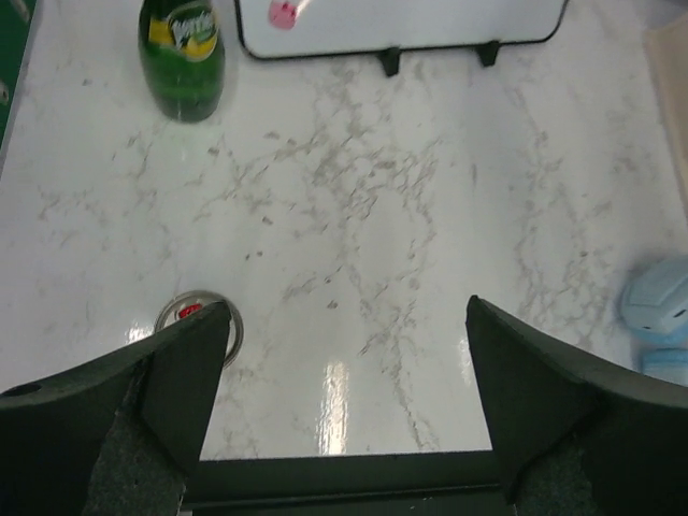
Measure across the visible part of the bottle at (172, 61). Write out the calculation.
Actual size ≈ 6.2 cm
Endpoints: (142, 61), (224, 61)
Size in pixels = 224 - 142 = 82 px
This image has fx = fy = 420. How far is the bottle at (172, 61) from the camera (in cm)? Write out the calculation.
Depth = focal length · actual size / size in pixels = 420 · 6.2 / 82 = 31.8 cm
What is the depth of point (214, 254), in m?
0.39
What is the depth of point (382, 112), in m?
0.48
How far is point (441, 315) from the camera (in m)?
0.45
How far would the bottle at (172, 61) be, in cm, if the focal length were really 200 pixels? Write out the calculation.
Depth = focal length · actual size / size in pixels = 200 · 6.2 / 82 = 15.1 cm
